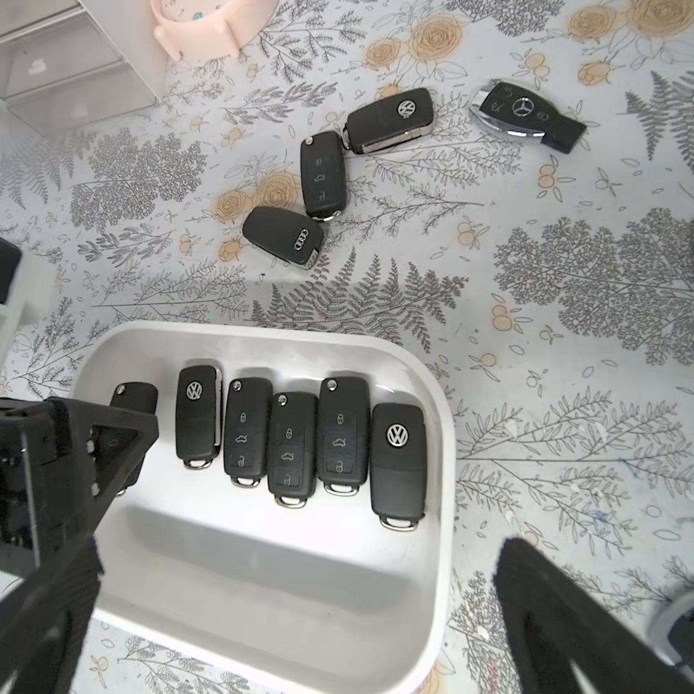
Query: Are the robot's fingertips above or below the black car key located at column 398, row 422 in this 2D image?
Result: The robot's fingertips appear below the black car key located at column 398, row 422 in the 2D image.
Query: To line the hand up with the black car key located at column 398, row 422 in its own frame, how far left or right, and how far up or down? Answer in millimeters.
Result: In the gripper's frame, pointing the fingers straight at the black car key located at column 398, row 422 calls for a shift of 61 mm to the right and 75 mm down.
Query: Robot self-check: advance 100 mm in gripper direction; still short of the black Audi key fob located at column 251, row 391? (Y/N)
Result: Y
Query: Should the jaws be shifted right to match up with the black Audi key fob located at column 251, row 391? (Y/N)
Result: N
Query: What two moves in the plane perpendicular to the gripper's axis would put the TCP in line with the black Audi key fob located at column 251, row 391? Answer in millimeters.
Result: Move 34 mm to the left and 80 mm down.
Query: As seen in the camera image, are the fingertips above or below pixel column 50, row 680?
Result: The fingertips appear above pixel column 50, row 680 in the camera image.
